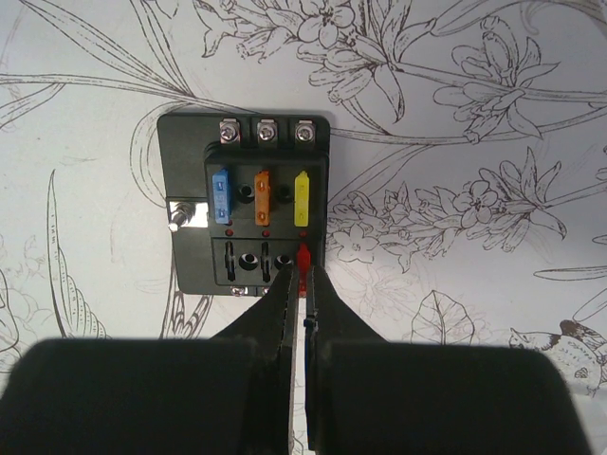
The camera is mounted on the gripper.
Depth of the surface at (269, 258) from the viewer? A rough figure will do.
6 inches
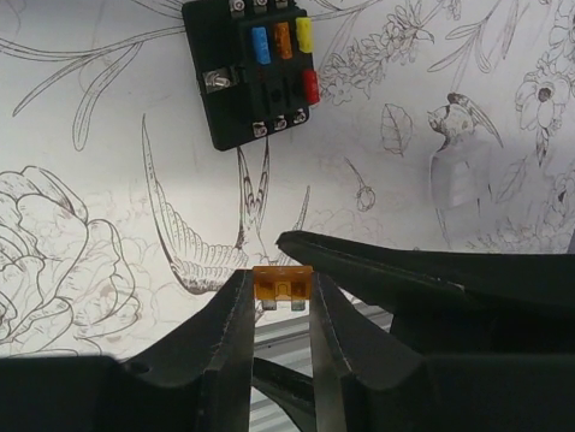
Depth of the surface at (83, 208) from the viewer? A rough figure will do.
10 inches
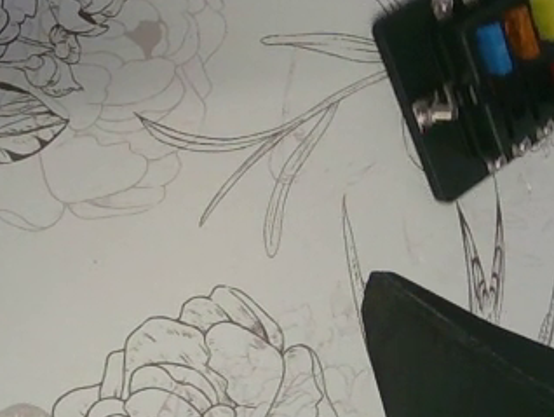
Depth of the surface at (366, 171) from the viewer? A rough figure will do.
11 inches
